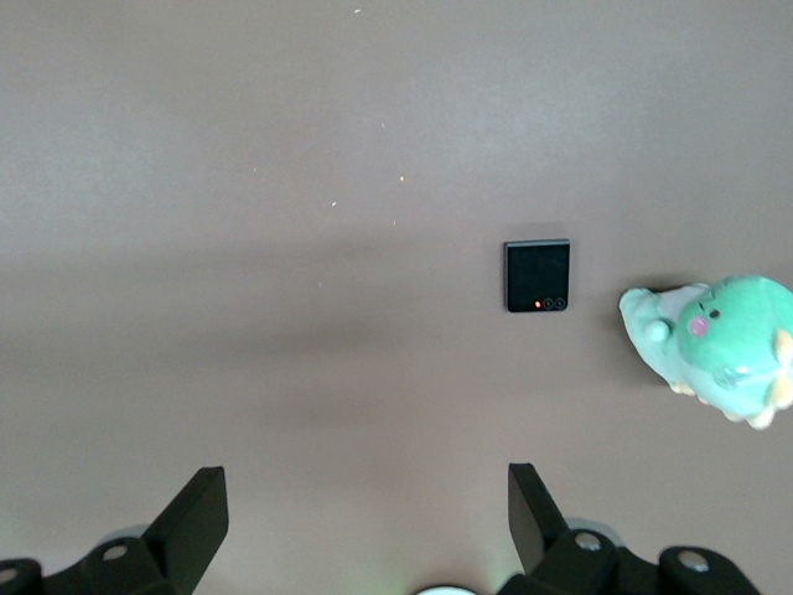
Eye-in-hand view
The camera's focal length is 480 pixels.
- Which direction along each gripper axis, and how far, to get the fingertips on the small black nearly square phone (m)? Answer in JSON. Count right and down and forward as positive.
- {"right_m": 0.174, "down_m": -0.056, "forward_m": 0.394}
